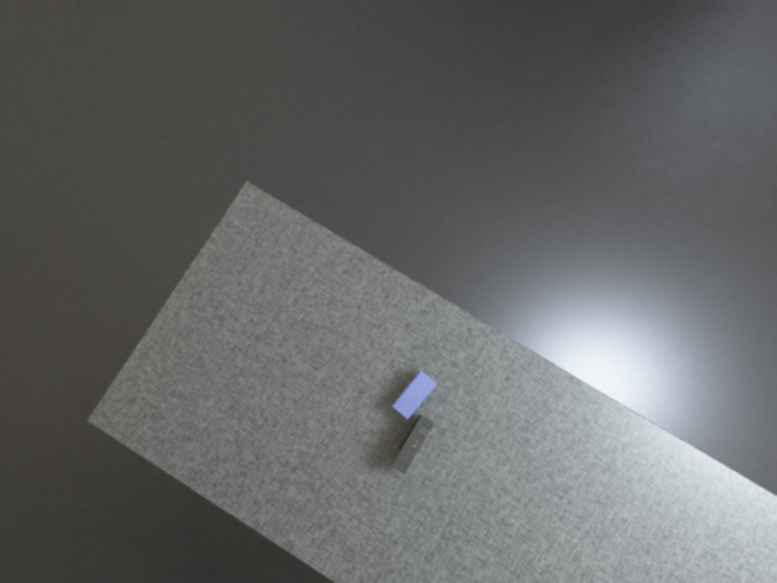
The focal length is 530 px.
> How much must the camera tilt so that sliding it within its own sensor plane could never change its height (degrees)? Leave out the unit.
8
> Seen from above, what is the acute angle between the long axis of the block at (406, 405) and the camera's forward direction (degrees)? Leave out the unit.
41
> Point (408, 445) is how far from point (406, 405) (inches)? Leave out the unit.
2.6
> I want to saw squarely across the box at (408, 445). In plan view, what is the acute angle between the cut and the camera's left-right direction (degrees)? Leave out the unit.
33
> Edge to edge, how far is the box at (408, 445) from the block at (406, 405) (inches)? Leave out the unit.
0.5
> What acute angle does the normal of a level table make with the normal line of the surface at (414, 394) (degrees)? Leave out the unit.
1
